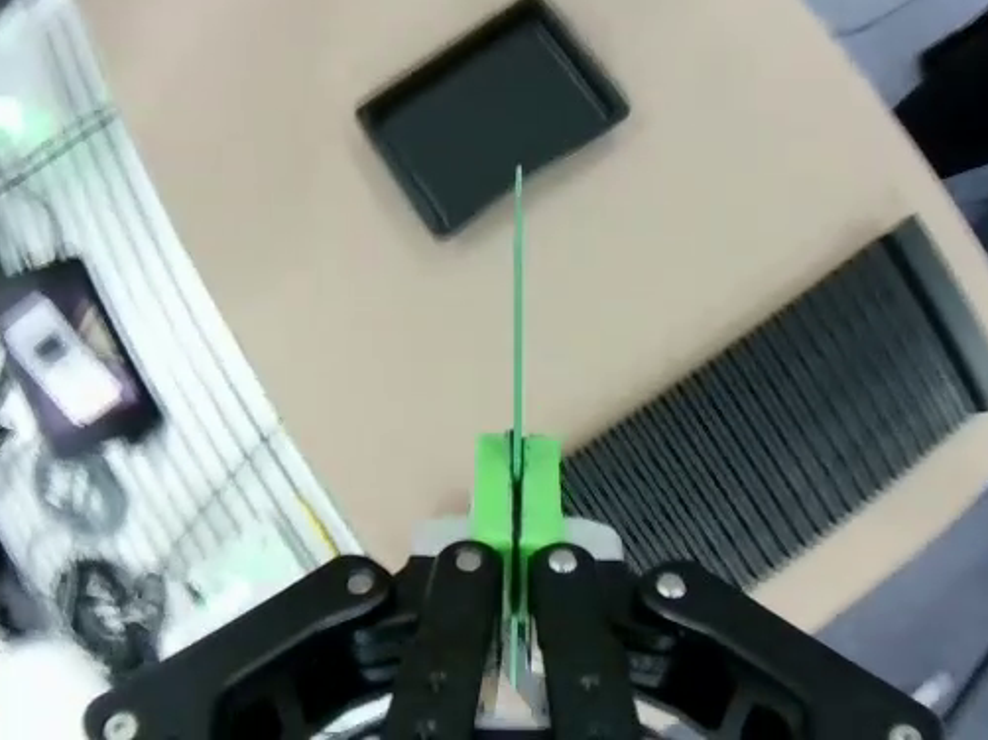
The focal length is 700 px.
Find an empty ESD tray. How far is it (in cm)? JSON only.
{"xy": [491, 113], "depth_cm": 59.2}
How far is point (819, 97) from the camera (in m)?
0.565
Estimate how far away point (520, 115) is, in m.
0.589
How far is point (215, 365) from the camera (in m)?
0.741
